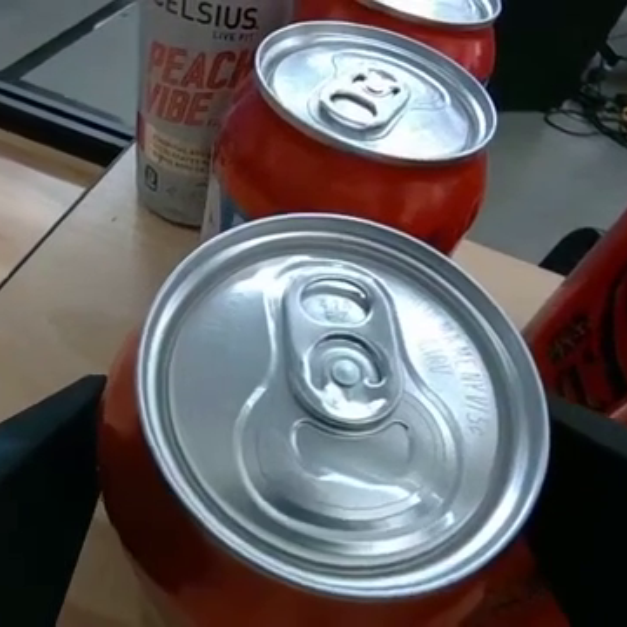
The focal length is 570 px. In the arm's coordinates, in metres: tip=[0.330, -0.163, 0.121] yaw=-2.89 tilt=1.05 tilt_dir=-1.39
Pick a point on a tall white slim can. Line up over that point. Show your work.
Tall white slim can: pixel (192, 94)
Going straight down, the gripper lands at: (311, 405)
Offset right in the picture ≈ -0.032 m
Offset up in the picture ≈ 0.135 m
Picture right, in the arm's axes = (cos(yaw), sin(yaw)) = (cos(-2.89), sin(-2.89)) = (-0.969, -0.249)
Picture up, in the arm's axes = (-sin(yaw), cos(yaw)) = (0.249, -0.969)
Move = offset right * picture right + offset up * picture up = -0.032 * (-0.969, -0.249) + 0.135 * (0.249, -0.969) = (0.065, -0.123) m
New position = tip + move = (0.330, -0.163) + (0.065, -0.123) = (0.395, -0.286) m
Distance to move = sqrt(0.065^2 + (-0.123)^2) = 0.139 m
Lined up before the move (within 0.02 m)? 0.139 >= 0.02, so no
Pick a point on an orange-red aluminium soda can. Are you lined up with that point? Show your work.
Orange-red aluminium soda can: pixel (338, 410)
Going straight down, the gripper lands at: (311, 405)
Offset right in the picture ≈ -0.004 m
Offset up in the picture ≈ -0.021 m
Picture right, in the arm's axes = (cos(yaw), sin(yaw)) = (cos(-2.89), sin(-2.89)) = (-0.969, -0.249)
Picture up, in the arm's axes = (-sin(yaw), cos(yaw)) = (0.249, -0.969)
Move = offset right * picture right + offset up * picture up = -0.004 * (-0.969, -0.249) + (-0.021) * (0.249, -0.969) = (-0.001, 0.021) m
New position = tip + move = (0.330, -0.163) + (-0.001, 0.021) = (0.329, -0.142) m
Distance to move = sqrt((-0.001)^2 + 0.021^2) = 0.021 m
Lined up (within 0.02 m)? 0.021 >= 0.02, so no
